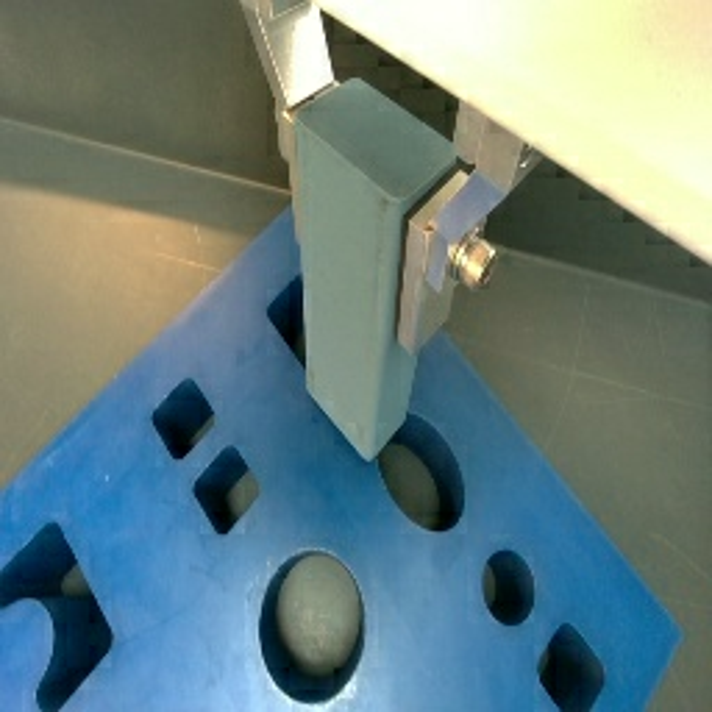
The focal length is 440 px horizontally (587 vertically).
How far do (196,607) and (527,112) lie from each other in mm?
177

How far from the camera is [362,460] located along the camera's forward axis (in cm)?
19.5

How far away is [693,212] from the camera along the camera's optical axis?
65mm

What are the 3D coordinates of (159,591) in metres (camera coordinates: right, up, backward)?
(-0.078, -0.073, -0.179)

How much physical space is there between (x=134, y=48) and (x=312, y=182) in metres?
0.198

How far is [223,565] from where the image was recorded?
0.182 m

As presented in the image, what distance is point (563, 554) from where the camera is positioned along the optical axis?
0.608ft

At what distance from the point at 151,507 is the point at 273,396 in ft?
0.209

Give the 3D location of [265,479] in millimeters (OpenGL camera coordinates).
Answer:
(-36, -41, -192)

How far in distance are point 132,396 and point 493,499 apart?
0.553 ft

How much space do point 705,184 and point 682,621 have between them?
239mm

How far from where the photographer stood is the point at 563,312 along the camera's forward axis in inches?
10.70

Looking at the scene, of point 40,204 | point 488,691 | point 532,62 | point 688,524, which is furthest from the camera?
point 40,204

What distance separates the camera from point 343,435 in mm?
198

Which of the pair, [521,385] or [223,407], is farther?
[521,385]

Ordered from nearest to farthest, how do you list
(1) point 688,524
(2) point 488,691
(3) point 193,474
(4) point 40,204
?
(2) point 488,691 → (3) point 193,474 → (1) point 688,524 → (4) point 40,204

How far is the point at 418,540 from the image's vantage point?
0.186 m

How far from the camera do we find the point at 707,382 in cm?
26.1

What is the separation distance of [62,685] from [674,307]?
36.4 cm

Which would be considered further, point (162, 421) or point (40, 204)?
point (40, 204)

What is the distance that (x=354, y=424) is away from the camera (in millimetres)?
174

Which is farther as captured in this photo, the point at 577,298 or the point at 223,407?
the point at 577,298

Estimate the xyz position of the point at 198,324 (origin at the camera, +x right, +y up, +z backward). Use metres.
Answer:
(-0.073, 0.012, -0.211)
